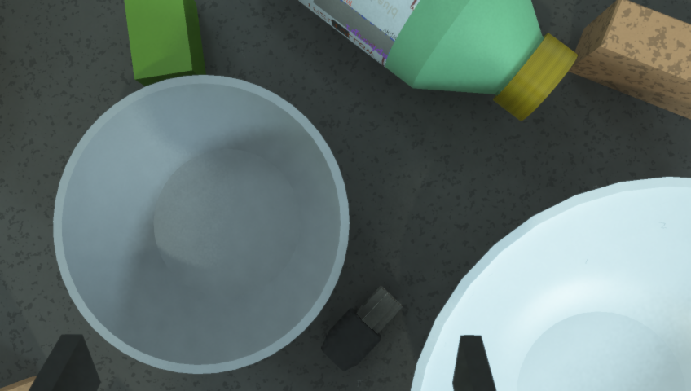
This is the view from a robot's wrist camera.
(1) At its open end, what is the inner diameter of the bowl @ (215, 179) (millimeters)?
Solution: ~98 mm.
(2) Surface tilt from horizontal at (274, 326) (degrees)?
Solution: ~67°.
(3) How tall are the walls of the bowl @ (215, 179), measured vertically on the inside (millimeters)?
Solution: ~37 mm.
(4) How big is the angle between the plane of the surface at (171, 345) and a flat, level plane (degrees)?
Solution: ~70°.
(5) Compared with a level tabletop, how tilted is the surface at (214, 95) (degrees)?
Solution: ~70°.
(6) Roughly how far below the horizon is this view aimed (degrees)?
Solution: ~87°.
